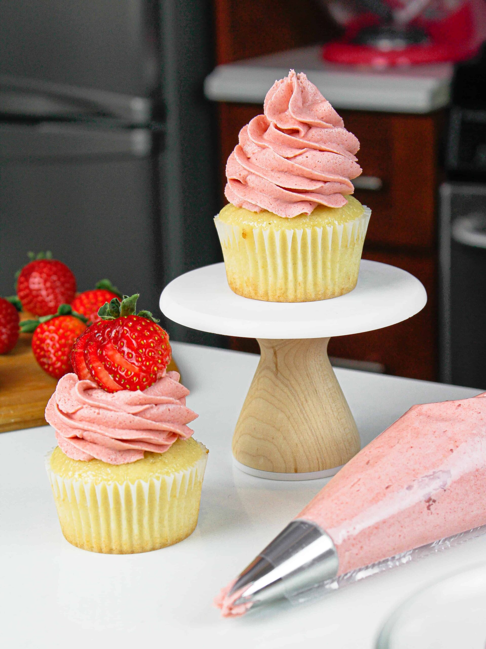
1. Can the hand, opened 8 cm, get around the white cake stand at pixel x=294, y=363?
no
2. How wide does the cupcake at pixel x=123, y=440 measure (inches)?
2.6 in or so.
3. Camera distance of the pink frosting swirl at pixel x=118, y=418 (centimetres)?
The pink frosting swirl at pixel x=118, y=418 sits about 59.4 cm away.
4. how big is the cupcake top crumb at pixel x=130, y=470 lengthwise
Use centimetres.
Maybe 6.9 cm.
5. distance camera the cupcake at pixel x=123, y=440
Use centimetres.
I'd estimate 59.6 cm.
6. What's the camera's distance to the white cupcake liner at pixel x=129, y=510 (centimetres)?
Looks like 59.9 cm.
